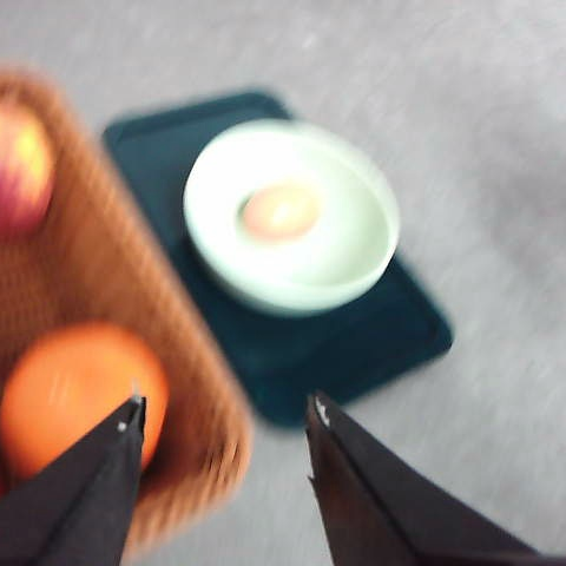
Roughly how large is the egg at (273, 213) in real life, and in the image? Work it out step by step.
Physical size ≈ 5.7 cm
Edges: (243, 221), (318, 203)
Size in pixels = sqrt((318 - 243)^2 + (221 - 203)^2) = 77 px
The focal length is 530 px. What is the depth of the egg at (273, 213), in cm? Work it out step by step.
Distance from the camera = focal length * physical size / size in pixels = 530 * 5.7 / 77 = 39.2 cm
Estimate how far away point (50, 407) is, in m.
0.240
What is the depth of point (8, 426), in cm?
24.1
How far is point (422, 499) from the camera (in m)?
0.082
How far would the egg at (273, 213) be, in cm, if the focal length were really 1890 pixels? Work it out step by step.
Distance from the camera = focal length * physical size / size in pixels = 1890 * 5.7 / 77 = 139.9 cm
